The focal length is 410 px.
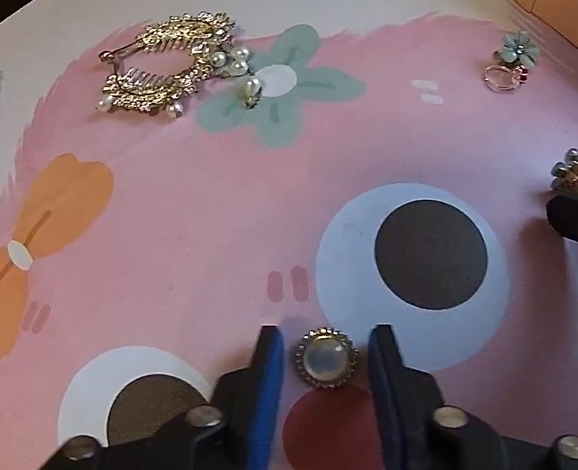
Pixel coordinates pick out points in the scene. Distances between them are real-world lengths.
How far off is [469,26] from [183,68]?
0.503ft

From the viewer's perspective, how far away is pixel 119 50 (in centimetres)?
19.9

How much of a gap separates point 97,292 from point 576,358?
17.8 centimetres

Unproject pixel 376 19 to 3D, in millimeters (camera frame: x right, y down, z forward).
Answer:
(45, -114, 195)

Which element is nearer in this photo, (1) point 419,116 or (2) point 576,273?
(2) point 576,273

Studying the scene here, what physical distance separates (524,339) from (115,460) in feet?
0.417

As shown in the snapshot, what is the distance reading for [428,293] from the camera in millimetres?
133

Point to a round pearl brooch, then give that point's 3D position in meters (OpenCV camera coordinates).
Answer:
[324,357], at (0.011, 0.038, 0.125)

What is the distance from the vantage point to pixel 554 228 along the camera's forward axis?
137mm

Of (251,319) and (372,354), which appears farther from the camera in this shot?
(251,319)

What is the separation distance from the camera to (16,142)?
18.5cm

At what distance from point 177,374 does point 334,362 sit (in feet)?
0.172

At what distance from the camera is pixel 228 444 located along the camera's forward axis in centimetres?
7.3

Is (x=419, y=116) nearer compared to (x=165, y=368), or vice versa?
(x=165, y=368)

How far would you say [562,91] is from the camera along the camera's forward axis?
0.166 m

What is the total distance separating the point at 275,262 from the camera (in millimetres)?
143

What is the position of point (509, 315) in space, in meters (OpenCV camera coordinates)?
(0.076, 0.028, 0.126)

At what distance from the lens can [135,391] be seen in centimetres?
12.8
